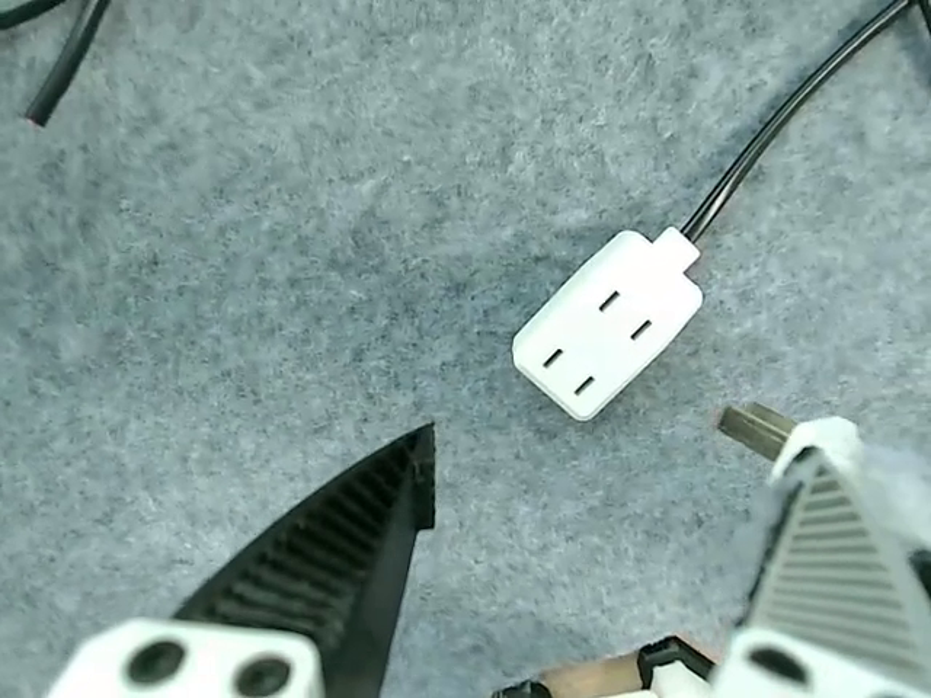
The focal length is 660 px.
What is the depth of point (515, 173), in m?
0.18
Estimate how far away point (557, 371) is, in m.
0.18
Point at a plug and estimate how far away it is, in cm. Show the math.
Location: (613, 319)
Endpoints: (541, 388), (688, 241)
Apparent size = √((688 - 541)² + (388 - 241)²) = 208 px
True size ≈ 5.6 cm
Depth = focal length · true size / apparent size = 660 · 5.6 / 208 = 17.8 cm
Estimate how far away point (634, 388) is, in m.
0.20
